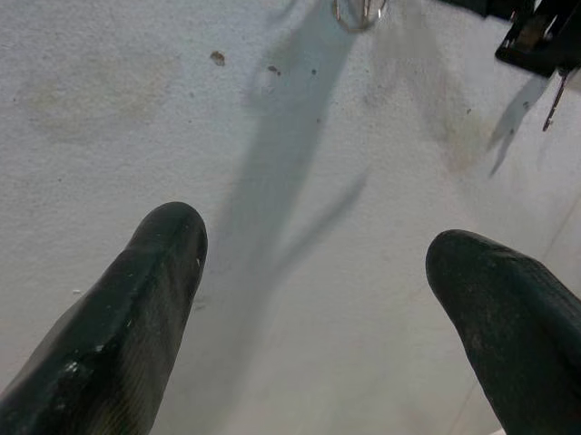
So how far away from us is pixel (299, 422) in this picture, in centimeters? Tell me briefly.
From the viewpoint of this photo, pixel (299, 422) is 46 cm away.
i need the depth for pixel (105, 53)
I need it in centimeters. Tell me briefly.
In camera coordinates, pixel (105, 53) has a depth of 19 cm.
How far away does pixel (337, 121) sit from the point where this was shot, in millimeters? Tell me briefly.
In camera coordinates, pixel (337, 121) has a depth of 260 mm.
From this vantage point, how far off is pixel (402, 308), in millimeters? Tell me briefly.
Pixel (402, 308) lies at roughly 416 mm from the camera.
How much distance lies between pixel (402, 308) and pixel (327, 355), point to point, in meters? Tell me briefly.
The Euclidean distance from pixel (402, 308) to pixel (327, 355) measures 0.10 m.
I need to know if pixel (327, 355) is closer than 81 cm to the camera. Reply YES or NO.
YES
